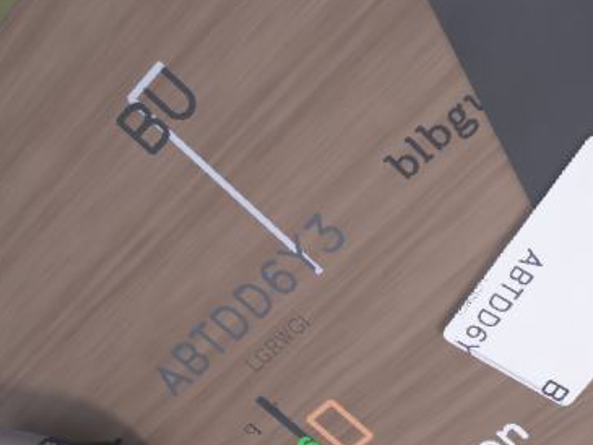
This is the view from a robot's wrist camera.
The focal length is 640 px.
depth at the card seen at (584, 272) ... 20.4 centimeters.
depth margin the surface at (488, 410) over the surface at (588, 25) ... 5.4 centimeters.
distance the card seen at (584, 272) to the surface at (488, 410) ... 6.4 centimeters.
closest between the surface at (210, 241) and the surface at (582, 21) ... The surface at (582, 21).
